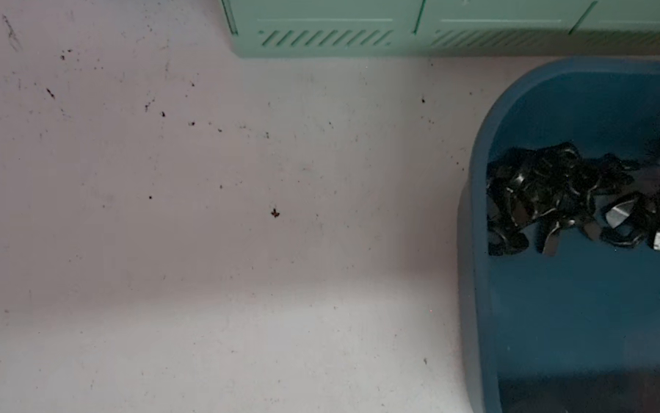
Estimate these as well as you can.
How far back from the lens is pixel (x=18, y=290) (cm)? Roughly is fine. 23 centimetres
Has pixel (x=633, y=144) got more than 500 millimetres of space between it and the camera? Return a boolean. false
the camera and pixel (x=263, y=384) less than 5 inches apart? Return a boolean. false
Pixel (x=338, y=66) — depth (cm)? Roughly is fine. 25 centimetres
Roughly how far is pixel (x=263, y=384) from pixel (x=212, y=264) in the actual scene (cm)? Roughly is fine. 5 centimetres
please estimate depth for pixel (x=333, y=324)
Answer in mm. 224 millimetres
